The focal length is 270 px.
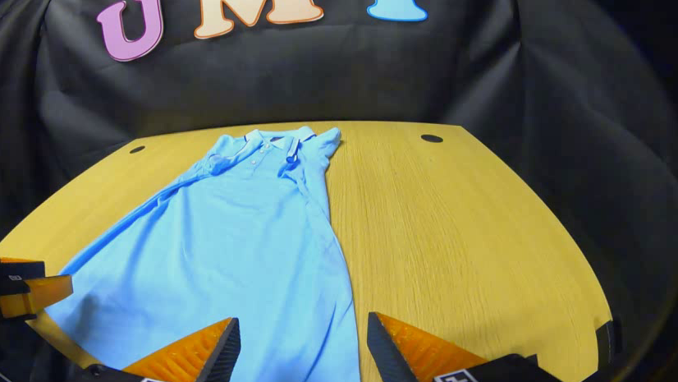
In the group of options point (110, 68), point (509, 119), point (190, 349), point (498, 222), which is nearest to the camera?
point (190, 349)

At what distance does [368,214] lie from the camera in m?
0.34

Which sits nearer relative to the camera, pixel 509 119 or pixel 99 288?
pixel 99 288

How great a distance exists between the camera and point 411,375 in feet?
0.25

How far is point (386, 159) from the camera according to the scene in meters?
0.49

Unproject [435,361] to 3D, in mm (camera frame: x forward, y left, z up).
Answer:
(84, -45, -79)

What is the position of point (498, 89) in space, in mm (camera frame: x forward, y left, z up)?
(686, -540, 384)

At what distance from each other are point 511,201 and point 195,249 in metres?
0.47

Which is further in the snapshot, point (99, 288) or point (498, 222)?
point (498, 222)

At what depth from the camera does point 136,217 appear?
1.045ft

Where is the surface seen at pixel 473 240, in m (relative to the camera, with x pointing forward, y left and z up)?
(0.288, -0.167, -0.064)

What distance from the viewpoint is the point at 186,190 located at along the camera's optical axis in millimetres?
388

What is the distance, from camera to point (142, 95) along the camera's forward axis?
1.933 feet

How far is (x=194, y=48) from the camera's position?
0.56 meters

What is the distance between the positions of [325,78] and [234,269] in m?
0.61

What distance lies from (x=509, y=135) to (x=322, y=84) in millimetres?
660

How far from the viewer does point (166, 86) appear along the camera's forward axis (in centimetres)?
60.0

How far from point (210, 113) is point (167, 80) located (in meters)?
0.19

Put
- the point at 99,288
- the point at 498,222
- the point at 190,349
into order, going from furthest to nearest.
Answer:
the point at 498,222 → the point at 99,288 → the point at 190,349

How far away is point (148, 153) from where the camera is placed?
0.58 metres

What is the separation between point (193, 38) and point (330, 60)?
399mm

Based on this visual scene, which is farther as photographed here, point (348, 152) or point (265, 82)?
point (265, 82)

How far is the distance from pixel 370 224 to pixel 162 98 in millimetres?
743
